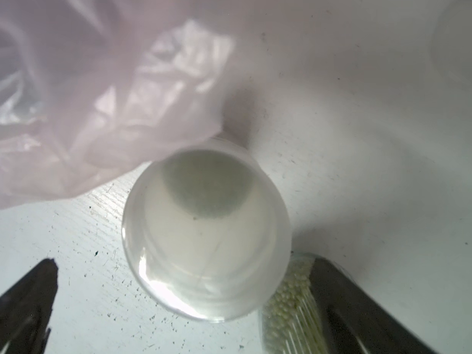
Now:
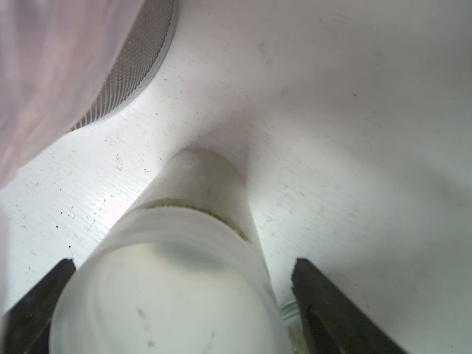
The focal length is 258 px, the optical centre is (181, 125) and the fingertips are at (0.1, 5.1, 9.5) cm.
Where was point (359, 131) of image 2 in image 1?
[340, 108]
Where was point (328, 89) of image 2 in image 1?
[316, 73]
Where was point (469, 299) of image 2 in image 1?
[425, 249]
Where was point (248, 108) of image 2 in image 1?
[250, 88]
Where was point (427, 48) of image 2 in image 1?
[396, 40]
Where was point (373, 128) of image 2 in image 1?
[351, 106]
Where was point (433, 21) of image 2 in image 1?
[401, 18]
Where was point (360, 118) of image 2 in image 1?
[341, 97]
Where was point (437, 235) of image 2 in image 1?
[400, 196]
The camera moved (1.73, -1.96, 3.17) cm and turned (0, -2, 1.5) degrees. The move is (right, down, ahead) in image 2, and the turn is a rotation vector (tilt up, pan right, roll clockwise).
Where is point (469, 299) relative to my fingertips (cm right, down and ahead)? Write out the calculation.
Match in image 1: (425, 249)
Lens distortion: small
Without the rotation = (425, 249) rotated by (0, 2, -1.5) degrees = (446, 247)
Shift in y = 247 - 299 = -52 px
Pixels from centre = 247 - 125 = 122 px
Depth = (focal length * move down - pixels from centre * move ahead) / shift = (258 * (-1.96) - 122 * 3.17) / (-52) = (-505.68 - 386.74) / (-52) = -892.42 / (-52) = 17.2 cm
Right of the camera: about 19.3 cm
Down from the camera: about 10.9 cm
From the fingertips = (right, down, depth) - fingertips = (19.3, 10.9, 17.2) - (0.1, 5.1, 9.5) = (19.2, 5.8, 7.7) cm
Is that point where the fingertips would close? no
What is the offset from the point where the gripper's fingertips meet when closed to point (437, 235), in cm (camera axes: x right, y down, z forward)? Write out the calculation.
Match in image 1: (400, 196)
Lens distortion: small
Without the rotation = (400, 196) rotated by (0, 2, -1.5) degrees = (418, 192)
Shift in y = 192 - 235 = -43 px
Pixels from centre = 192 - 125 = 67 px
Depth = (focal length * move down - pixels from centre * move ahead) / shift = (258 * (-1.96) - 67 * 3.17) / (-43) = (-505.68 - 212.39) / (-43) = -718.07 / (-43) = 16.7 cm
Right of the camera: about 16.6 cm
Down from the camera: about 6.7 cm
From the fingertips = (right, down, depth) - fingertips = (16.6, 6.7, 16.7) - (0.1, 5.1, 9.5) = (16.5, 1.6, 7.2) cm
Is that point where the fingertips would close? no
